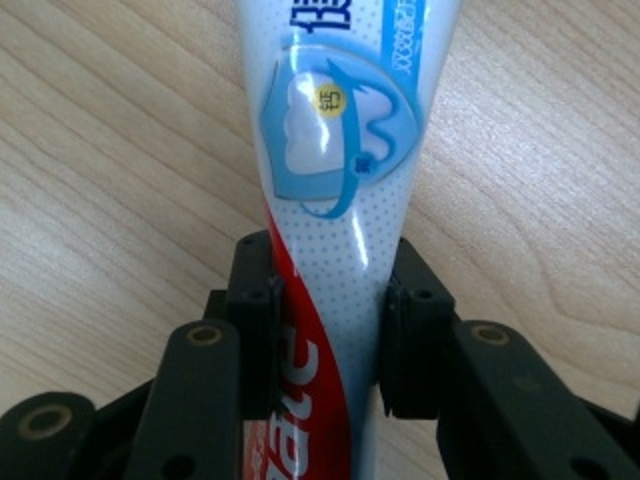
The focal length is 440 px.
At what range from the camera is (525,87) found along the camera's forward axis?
0.112 meters

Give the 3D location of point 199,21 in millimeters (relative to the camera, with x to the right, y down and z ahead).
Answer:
(-31, -57, 109)

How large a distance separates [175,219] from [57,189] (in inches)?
1.40

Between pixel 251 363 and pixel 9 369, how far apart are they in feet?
0.337

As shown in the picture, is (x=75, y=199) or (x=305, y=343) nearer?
(x=305, y=343)

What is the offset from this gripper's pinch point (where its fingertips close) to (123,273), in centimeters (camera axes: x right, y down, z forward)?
(-5.6, 0.3, 1.0)

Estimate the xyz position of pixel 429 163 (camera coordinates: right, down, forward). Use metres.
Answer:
(0.028, -0.020, 0.116)

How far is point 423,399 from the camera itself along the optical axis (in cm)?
8.0

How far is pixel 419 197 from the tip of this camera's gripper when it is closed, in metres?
0.033

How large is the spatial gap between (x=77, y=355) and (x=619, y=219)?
157 millimetres

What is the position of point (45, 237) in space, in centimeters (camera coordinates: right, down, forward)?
(-8.1, -0.1, 12.0)

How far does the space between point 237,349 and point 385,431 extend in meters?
0.083

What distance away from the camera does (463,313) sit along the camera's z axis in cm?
12.4

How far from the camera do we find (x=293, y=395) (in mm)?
83

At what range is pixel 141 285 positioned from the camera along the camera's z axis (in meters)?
0.123

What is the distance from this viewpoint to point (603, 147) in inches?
4.51

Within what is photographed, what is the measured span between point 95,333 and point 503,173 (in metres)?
0.124

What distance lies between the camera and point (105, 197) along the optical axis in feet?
0.388

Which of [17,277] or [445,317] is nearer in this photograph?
[445,317]

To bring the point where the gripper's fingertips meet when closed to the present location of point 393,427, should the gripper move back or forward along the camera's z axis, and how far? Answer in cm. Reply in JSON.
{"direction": "forward", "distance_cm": 1.8}

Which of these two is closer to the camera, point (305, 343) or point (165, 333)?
point (305, 343)

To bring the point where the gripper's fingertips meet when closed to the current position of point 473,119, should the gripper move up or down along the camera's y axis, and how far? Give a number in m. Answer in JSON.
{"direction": "up", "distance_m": 0.037}

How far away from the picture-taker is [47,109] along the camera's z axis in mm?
114

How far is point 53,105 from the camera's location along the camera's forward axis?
0.372 feet

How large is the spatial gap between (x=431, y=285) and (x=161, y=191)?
78mm
